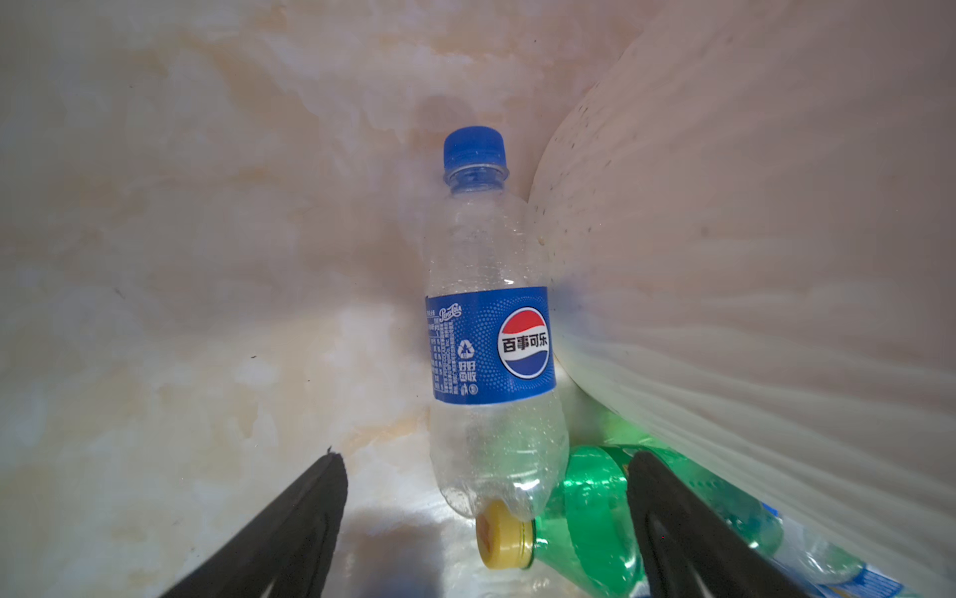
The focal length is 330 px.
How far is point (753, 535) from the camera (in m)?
0.176
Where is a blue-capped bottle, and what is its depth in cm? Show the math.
Pixel: (499, 430)
Endpoints: (428, 326), (549, 322)
Size in the image = √((549 − 428)² + (326 − 322)²) = 121 px
Real size ≈ 5.3 cm
Depth = focal length × real size ÷ size in the image = 330 × 5.3 ÷ 121 = 14.5 cm
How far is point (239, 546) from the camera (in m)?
0.063
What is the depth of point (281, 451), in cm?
15.6
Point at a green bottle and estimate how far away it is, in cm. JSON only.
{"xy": [582, 538], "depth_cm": 15.2}
